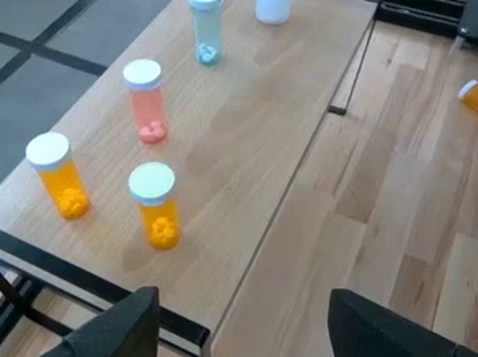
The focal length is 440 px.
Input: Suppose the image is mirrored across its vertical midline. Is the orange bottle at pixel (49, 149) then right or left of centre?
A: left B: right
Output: B
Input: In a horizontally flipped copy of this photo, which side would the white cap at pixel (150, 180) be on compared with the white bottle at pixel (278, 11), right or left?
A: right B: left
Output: A
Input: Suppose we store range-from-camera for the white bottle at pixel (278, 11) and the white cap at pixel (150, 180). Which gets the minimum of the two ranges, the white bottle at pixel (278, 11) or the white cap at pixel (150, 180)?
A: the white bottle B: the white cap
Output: B
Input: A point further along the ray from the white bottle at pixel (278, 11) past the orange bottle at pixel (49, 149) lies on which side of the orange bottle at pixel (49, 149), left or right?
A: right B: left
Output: B
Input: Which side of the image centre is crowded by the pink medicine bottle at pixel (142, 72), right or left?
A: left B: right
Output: A
